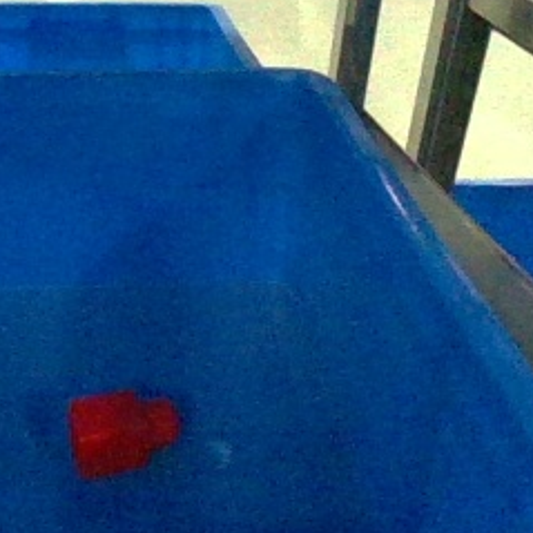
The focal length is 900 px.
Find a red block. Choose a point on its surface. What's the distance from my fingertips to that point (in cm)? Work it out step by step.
Where the fingertips would meet: at (225, 374), depth ≈ 10.1 cm
Red block: at (128, 433), depth ≈ 48.7 cm
Forward = object depth − fingertip depth = 48.7 − 10.1 = 38.6 cm
Right of the fingertips ≈ -1.9 cm
Down from the fingertips ≈ 12.0 cm
Straight-line distance = √(forward² + right² + down²) = √(38.6² + (-1.9)² + 12.0²) = 40.5 cm
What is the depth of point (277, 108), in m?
0.598
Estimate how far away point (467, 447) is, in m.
0.324
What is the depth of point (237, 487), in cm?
48.0
